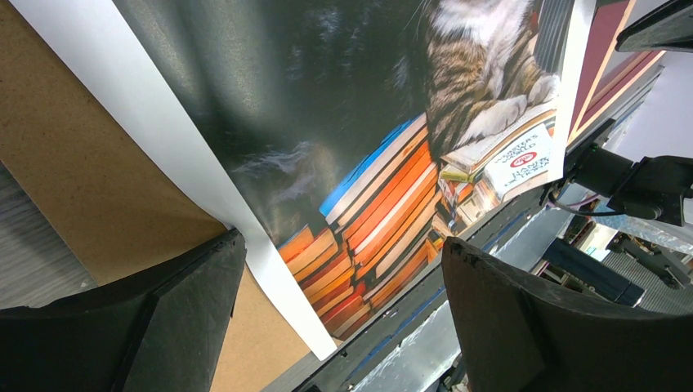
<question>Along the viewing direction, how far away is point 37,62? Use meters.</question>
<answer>0.081</answer>
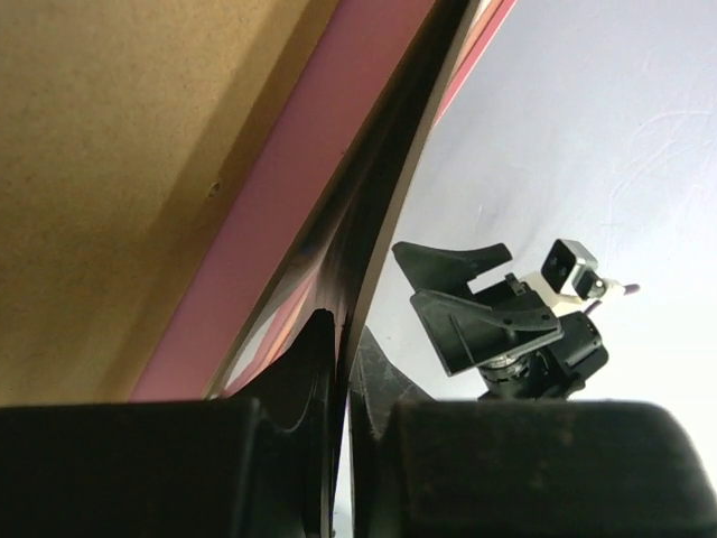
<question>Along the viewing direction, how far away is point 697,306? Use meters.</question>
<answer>0.647</answer>
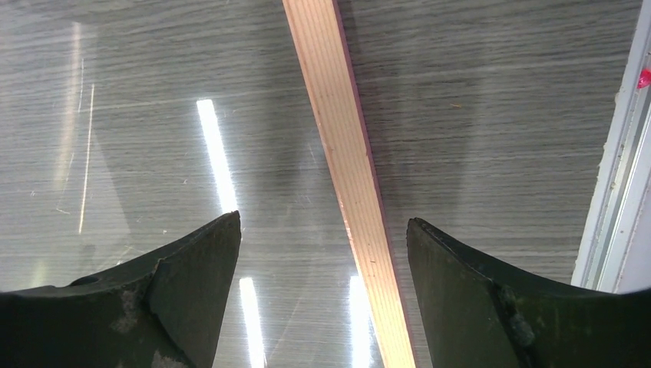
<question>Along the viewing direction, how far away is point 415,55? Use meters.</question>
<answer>0.135</answer>
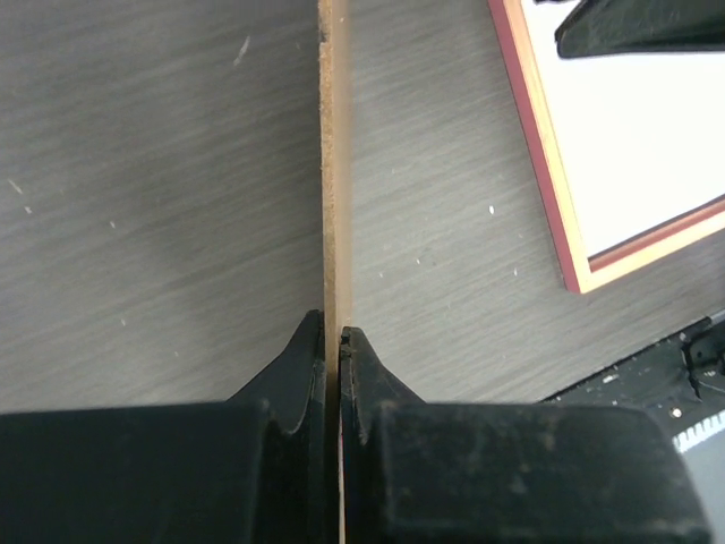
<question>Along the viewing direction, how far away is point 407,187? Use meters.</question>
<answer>0.408</answer>
